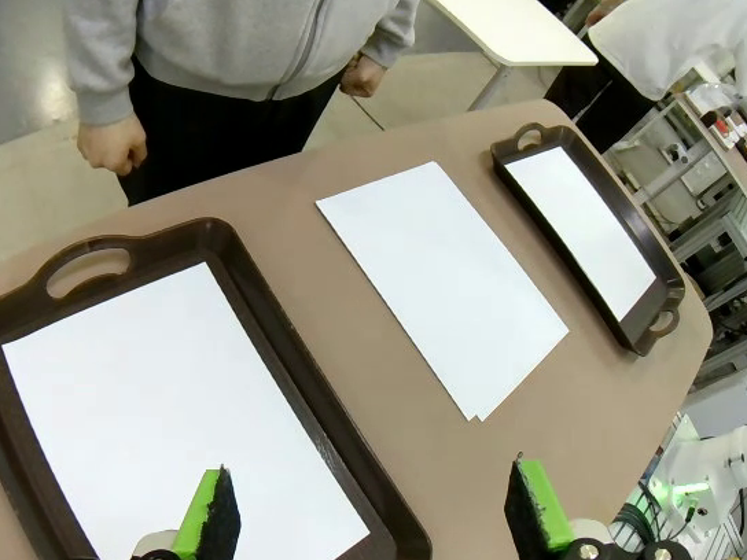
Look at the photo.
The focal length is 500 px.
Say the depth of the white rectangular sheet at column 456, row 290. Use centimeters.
Roughly 57.7 centimeters.

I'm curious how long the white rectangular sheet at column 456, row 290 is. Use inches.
11.8 inches or so.

